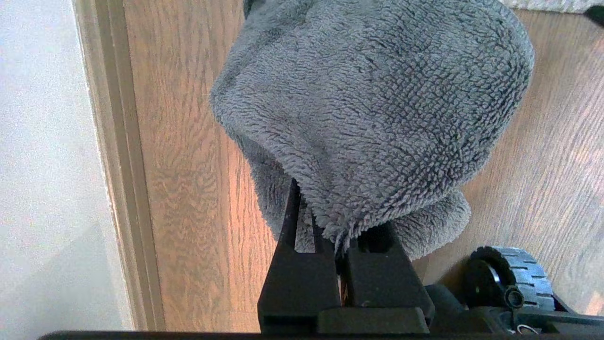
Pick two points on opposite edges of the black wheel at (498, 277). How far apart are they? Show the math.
Real size ≈ 12.9 cm
Opposite edges: (464, 276), (548, 279)
Size in pixels = √((548 − 464)² + (279 − 276)²) = 84 px
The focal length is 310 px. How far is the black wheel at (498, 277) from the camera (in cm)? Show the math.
Depth = focal length × real size ÷ size in pixels = 310 × 12.9 ÷ 84 = 47.6 cm
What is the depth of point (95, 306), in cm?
48.1
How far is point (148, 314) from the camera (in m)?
0.61
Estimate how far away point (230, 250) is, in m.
0.58
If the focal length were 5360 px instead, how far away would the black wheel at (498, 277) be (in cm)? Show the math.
Depth = focal length × real size ÷ size in pixels = 5360 × 12.9 ÷ 84 = 823.1 cm
